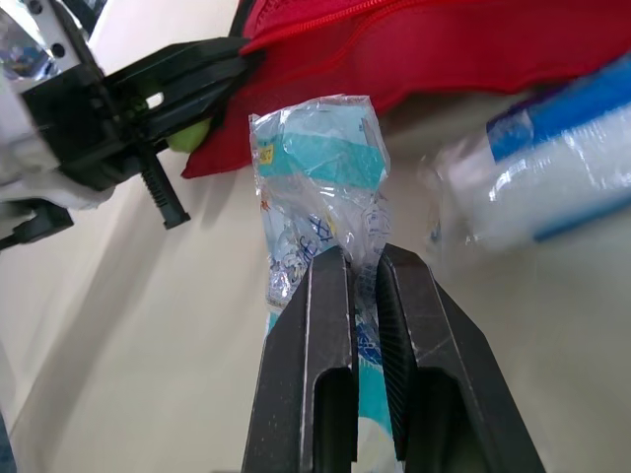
The additional distance from the camera to the surface at 224,85, beyond the surface at 367,136, is 8.0 centimetres.
In the comparison between the surface at 334,349 and the white-and-blue wrapped roll at 547,181, the closer to the camera is the surface at 334,349.
distance from the surface at 595,125 to the white-and-blue wrapped roll at 547,181 is roughly 1.7 centimetres
